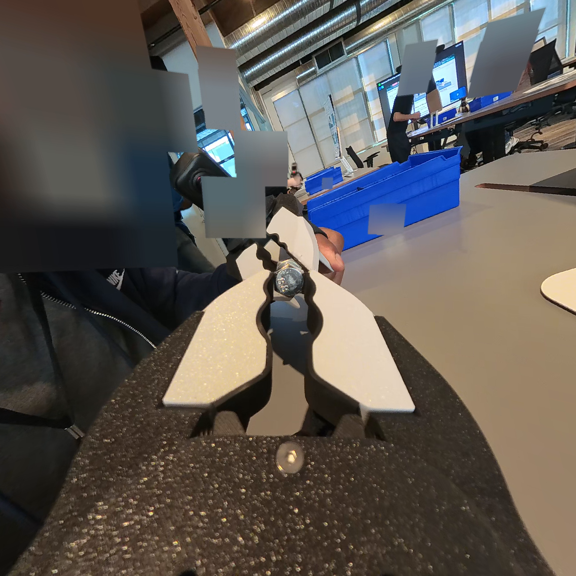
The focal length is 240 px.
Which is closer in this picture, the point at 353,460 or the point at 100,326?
the point at 353,460

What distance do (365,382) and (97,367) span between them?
28.5 cm

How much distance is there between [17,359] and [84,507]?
0.236 m

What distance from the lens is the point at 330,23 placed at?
12.865 ft

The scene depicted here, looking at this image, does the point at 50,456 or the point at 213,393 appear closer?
the point at 213,393

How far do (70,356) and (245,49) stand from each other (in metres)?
5.003

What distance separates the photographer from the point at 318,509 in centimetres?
4.3

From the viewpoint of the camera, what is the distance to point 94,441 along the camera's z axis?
0.055 metres

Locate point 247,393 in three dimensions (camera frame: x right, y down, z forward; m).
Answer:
(-0.011, 0.030, 0.068)

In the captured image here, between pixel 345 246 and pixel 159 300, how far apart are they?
0.358 m

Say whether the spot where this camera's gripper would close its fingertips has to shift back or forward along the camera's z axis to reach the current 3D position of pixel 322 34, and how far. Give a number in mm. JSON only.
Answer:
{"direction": "forward", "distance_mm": 3893}

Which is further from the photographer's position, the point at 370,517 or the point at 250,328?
the point at 250,328

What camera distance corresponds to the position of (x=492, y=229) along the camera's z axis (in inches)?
13.36

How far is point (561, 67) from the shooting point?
3088mm

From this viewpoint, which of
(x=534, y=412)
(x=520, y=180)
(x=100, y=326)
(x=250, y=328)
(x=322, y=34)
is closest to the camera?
(x=250, y=328)

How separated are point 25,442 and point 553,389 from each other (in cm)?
37.0

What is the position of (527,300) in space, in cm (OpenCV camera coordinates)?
(21.0, 1.1, 21.2)

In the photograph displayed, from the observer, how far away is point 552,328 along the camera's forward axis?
0.182m

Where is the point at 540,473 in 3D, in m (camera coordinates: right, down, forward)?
(0.125, 0.092, 0.120)

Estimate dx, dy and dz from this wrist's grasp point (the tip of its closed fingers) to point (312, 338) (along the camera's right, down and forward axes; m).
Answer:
(0.028, 0.069, 0.145)

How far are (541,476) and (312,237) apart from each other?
0.577 ft

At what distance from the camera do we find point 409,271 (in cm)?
33.2

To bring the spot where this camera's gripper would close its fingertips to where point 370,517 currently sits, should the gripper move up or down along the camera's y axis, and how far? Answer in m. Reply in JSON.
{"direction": "down", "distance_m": 0.049}

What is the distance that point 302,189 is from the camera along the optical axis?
2.386 metres

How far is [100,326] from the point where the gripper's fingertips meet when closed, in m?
0.237

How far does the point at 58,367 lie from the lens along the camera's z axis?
0.209 metres

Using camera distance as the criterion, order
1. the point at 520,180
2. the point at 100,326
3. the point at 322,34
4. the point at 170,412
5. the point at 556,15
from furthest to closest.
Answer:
the point at 556,15 > the point at 322,34 > the point at 520,180 > the point at 100,326 > the point at 170,412
